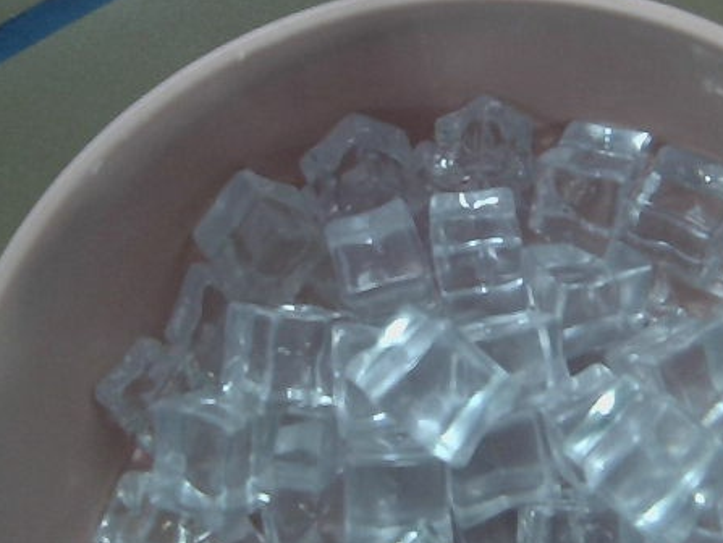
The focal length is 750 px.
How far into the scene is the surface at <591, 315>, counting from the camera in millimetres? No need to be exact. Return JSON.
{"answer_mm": 173}
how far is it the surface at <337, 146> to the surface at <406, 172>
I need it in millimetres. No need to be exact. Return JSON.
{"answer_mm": 18}
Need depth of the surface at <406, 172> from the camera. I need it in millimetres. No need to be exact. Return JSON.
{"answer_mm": 179}
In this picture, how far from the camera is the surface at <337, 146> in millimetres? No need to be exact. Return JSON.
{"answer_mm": 179}
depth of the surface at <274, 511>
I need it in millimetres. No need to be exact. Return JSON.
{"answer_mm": 180}
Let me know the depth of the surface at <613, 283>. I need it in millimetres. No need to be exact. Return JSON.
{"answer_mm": 174}
